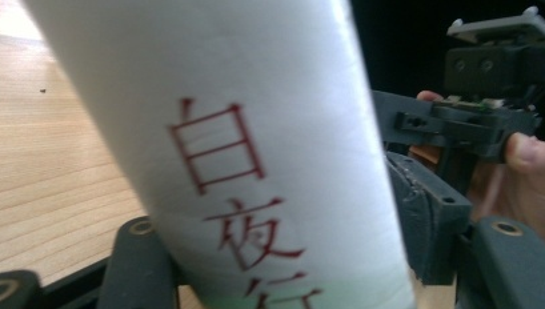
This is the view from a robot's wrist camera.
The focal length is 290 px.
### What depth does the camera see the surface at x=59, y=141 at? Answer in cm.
19.4 cm

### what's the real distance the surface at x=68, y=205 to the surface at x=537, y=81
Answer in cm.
29.4 cm

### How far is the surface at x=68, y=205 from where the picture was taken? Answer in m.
0.165 m

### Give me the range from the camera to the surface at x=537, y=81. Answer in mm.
181 mm

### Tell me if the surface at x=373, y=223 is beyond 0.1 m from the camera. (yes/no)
no

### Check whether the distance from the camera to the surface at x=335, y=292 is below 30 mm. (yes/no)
no

